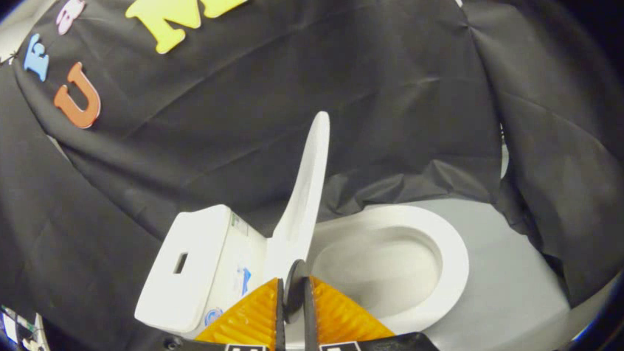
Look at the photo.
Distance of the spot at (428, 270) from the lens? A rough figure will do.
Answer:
About 51 centimeters.
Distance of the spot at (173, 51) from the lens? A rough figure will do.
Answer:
About 64 centimeters.
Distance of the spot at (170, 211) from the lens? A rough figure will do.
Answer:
About 123 centimeters.
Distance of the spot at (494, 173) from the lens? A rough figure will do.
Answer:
About 82 centimeters.
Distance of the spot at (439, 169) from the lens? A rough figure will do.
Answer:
About 96 centimeters.
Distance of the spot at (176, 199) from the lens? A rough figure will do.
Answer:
About 119 centimeters.
